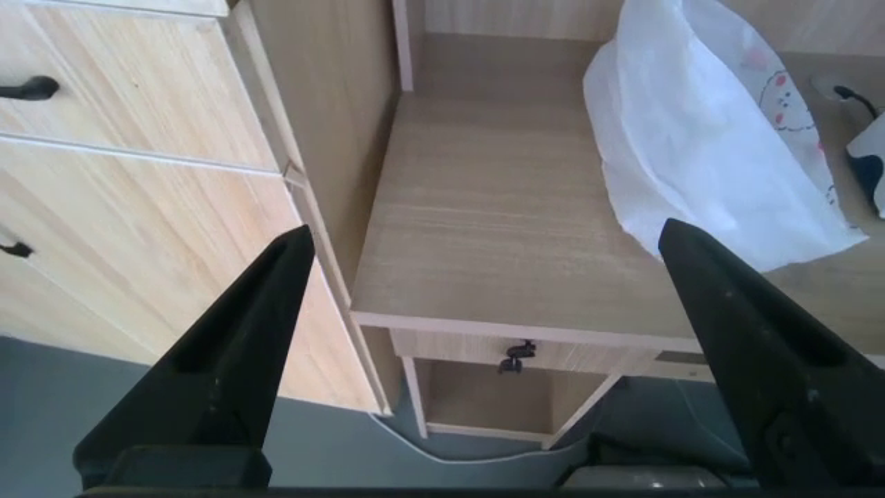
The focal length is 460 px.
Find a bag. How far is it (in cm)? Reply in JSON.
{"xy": [708, 140], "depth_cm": 39.6}
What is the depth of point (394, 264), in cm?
44.5
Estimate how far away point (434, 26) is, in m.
0.661
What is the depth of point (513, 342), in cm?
45.0
